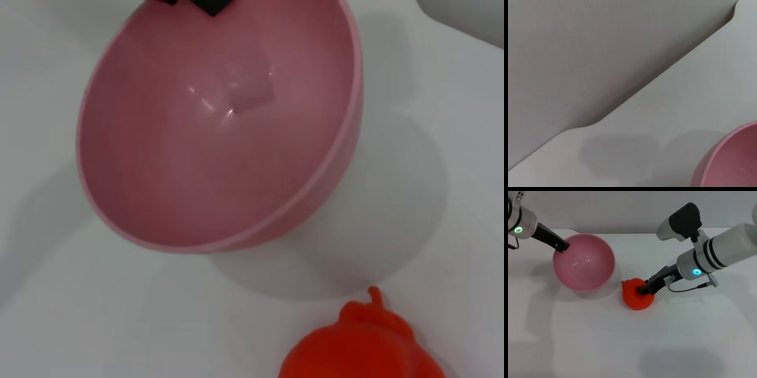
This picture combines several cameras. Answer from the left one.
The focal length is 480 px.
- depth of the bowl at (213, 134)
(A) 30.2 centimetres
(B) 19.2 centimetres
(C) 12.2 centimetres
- A
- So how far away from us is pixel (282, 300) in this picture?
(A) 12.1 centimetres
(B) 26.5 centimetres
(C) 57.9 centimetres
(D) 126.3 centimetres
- B
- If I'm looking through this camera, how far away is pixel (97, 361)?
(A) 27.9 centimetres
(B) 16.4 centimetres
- A
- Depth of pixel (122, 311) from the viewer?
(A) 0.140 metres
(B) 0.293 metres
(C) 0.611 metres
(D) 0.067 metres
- B
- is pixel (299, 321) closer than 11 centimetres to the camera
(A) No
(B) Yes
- A
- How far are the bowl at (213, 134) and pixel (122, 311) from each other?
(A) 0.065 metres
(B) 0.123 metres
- B
